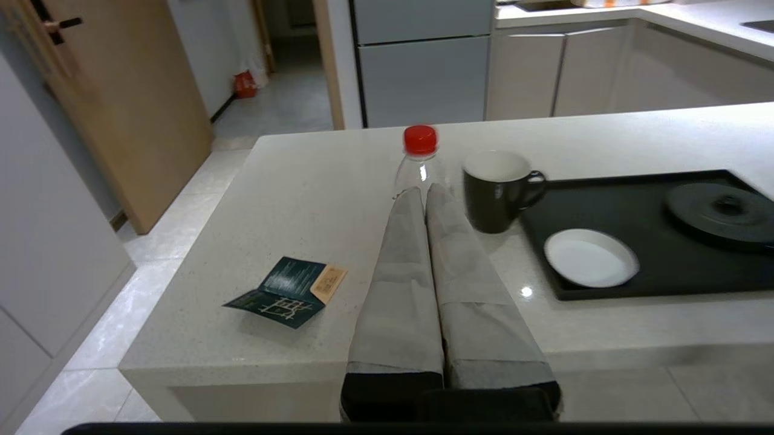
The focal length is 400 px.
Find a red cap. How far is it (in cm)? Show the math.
Position in the image: (420, 141)
Opposite edges: (404, 140), (436, 140)
Size in pixels = 436 − 404 = 32 px
Physical size ≈ 3.1 cm
Depth = focal length × physical size / size in pixels = 400 × 3.1 / 32 = 38.8 cm
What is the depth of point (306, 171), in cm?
75.7
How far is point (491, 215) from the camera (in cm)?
54.4
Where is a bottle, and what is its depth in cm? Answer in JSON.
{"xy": [420, 170], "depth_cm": 38.2}
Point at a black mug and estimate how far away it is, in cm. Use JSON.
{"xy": [504, 185], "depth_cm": 50.4}
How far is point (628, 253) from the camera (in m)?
0.493
